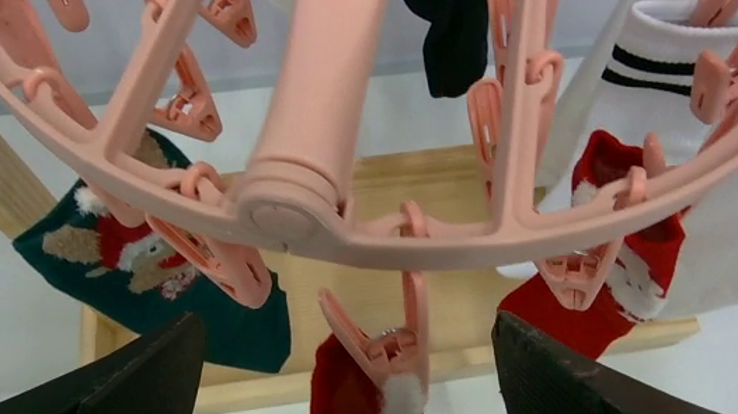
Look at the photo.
After rotating the image 180 degrees, is the red sock at pixel [630, 298] on the right or left of the clip at pixel [227, 13]?

left

If the gripper moved sideways into the red sock at pixel [630, 298], which side of the gripper, right or left, would lead into the contact, as the camera sees it?

right

